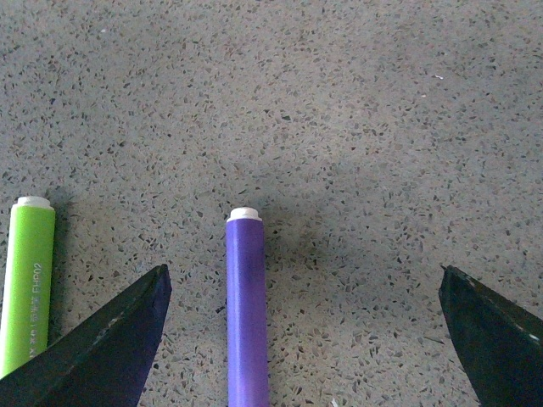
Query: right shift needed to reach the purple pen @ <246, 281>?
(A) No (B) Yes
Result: A
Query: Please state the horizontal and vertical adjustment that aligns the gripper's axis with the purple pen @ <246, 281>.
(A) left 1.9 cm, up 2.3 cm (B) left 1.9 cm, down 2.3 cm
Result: B
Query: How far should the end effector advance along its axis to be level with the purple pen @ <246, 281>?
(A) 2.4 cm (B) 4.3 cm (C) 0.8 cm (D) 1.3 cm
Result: A
